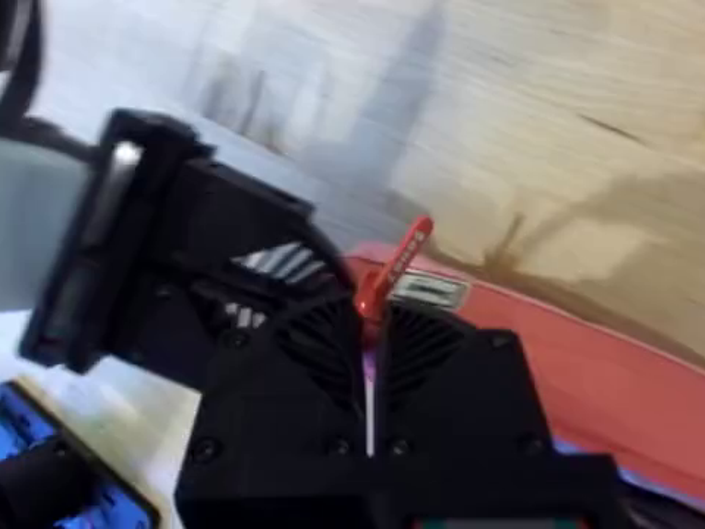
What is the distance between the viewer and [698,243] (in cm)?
25.6

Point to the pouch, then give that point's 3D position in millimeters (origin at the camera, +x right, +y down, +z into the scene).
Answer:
(623, 397), at (111, 54, 217)

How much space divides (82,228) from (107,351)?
54 mm

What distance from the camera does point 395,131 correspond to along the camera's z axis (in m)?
0.320

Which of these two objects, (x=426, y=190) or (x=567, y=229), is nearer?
(x=567, y=229)

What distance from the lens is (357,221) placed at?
334mm

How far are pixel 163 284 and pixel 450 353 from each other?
0.120 m

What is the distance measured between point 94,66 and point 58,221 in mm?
296

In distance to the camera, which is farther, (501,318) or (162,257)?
(501,318)

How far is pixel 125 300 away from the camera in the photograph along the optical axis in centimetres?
20.9

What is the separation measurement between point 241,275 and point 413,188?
14.1cm

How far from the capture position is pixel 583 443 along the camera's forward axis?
205 millimetres

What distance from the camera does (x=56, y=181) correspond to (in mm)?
176

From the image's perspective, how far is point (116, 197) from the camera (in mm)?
190

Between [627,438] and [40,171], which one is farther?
[627,438]

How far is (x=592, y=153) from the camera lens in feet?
0.901

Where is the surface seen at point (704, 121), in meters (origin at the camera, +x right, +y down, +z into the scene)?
(0.169, -0.069, 0.253)

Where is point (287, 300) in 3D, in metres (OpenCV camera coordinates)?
(-0.026, 0.014, 0.212)
